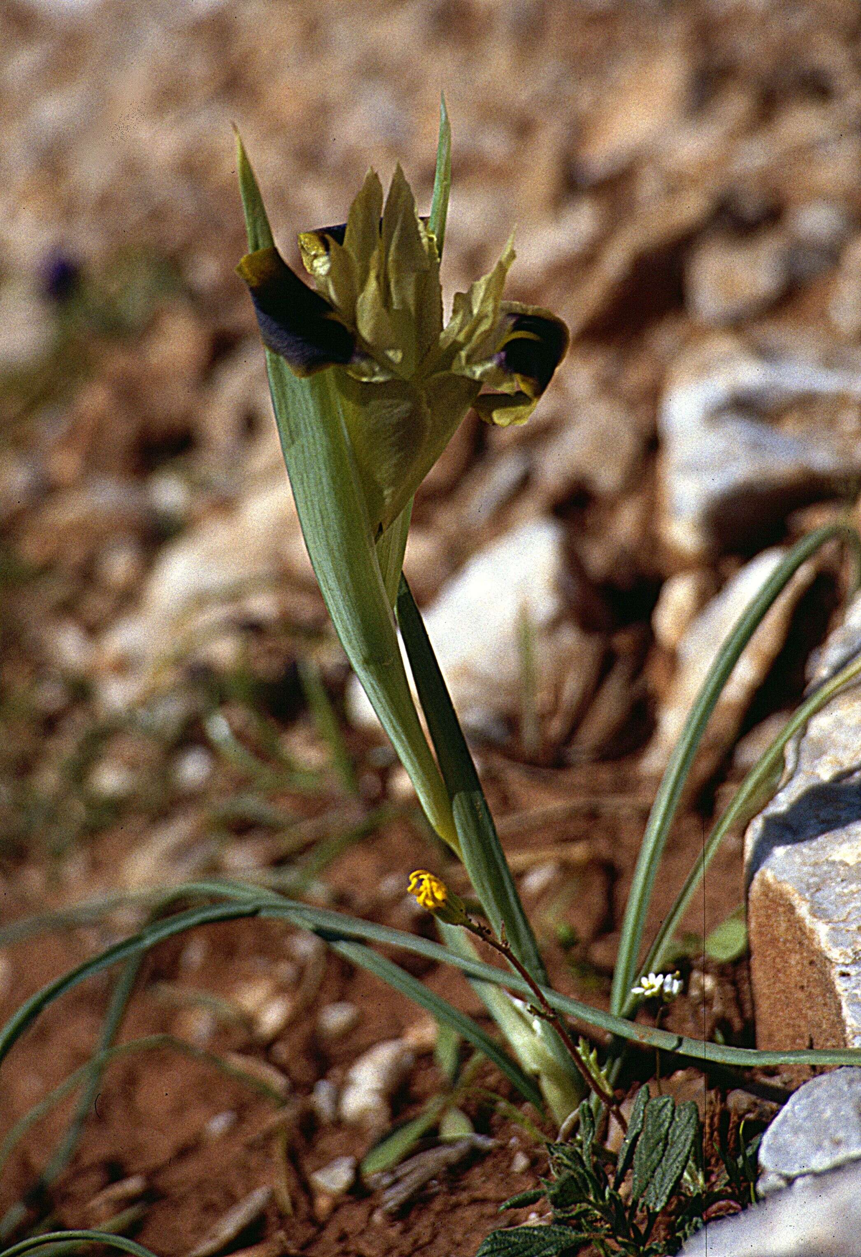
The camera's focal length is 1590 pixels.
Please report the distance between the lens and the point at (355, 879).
417 mm.

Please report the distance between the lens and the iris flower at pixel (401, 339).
249 mm.

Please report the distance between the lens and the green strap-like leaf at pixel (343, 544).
257 mm.

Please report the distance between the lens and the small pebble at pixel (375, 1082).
336 mm.

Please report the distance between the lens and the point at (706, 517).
438 mm.

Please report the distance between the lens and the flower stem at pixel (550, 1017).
261 mm.

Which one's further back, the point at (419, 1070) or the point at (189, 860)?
The point at (189, 860).

